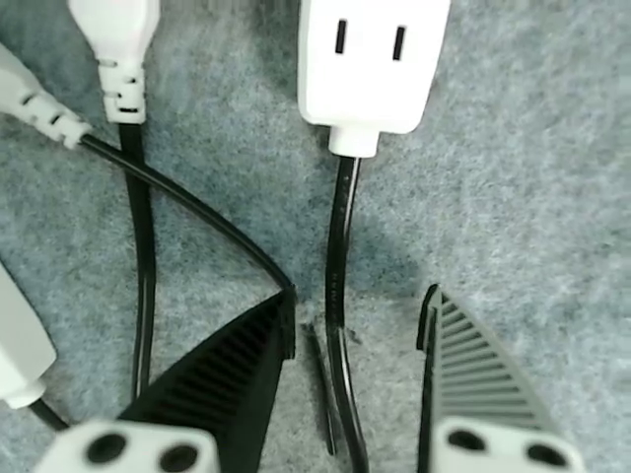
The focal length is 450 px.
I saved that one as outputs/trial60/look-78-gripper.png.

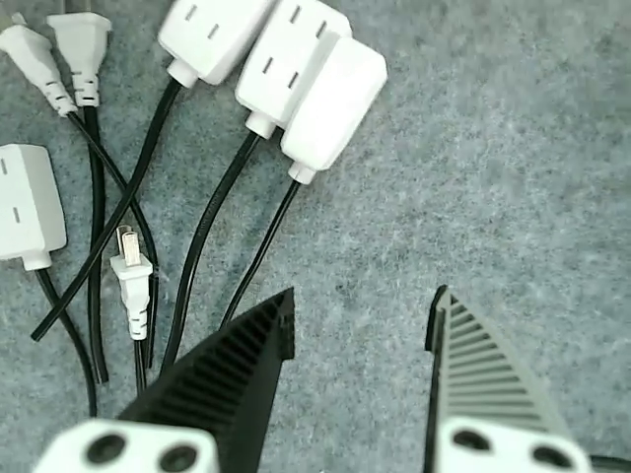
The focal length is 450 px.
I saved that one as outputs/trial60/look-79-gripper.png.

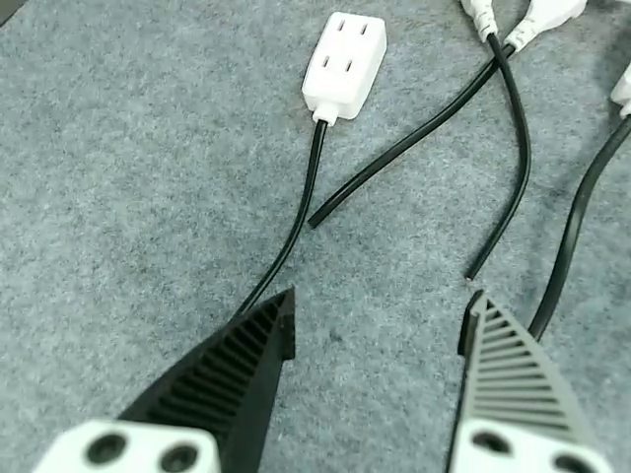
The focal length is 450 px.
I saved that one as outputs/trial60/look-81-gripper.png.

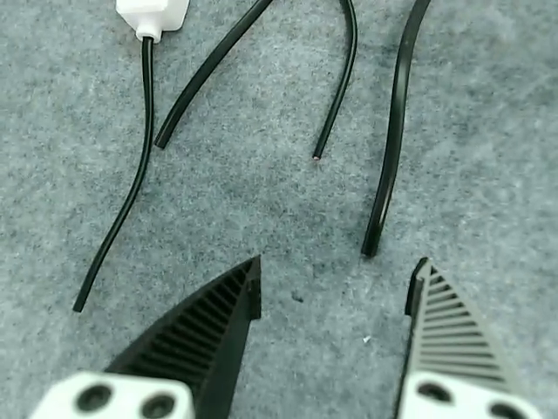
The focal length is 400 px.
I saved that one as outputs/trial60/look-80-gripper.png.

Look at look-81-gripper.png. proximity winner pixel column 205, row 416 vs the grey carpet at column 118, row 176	pixel column 205, row 416
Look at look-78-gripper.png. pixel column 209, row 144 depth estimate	12.3 cm
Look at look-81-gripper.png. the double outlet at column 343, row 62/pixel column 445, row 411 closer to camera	pixel column 445, row 411
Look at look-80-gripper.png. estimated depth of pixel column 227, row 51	17.4 cm
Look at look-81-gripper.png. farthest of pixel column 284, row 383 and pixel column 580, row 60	pixel column 580, row 60
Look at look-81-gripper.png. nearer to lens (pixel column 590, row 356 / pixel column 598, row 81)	pixel column 590, row 356
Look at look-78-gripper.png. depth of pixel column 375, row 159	12.0 cm
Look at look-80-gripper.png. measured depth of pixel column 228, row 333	10.1 cm
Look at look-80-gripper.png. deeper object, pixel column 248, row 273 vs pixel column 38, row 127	pixel column 38, row 127
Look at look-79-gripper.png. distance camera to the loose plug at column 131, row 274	18.9 cm
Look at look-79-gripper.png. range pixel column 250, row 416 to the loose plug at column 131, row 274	11.3 cm
